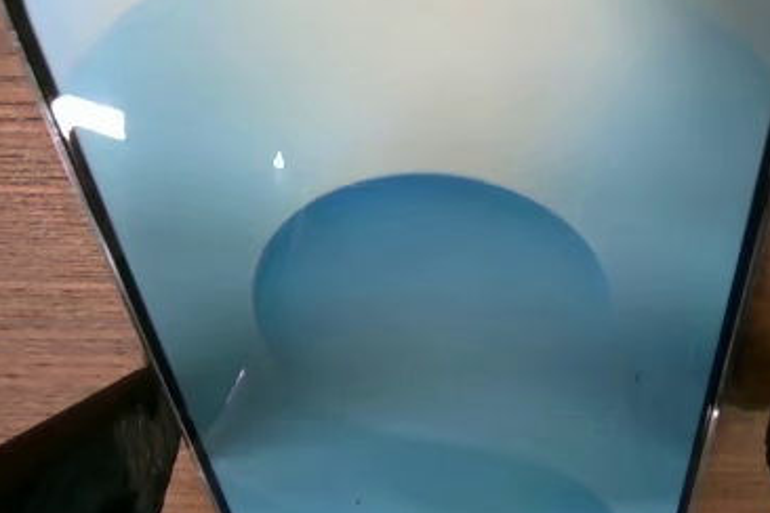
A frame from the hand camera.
[request] What lateral correction lines the TCP up with the phone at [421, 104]? Reply in plain English.
[reply] Best guess: 0.5 cm to the left.
[request] how far up or down should you move the gripper, in its own frame, to line up on the phone? Reply in plain English.
[reply] Moving 4.8 cm up aligns it.
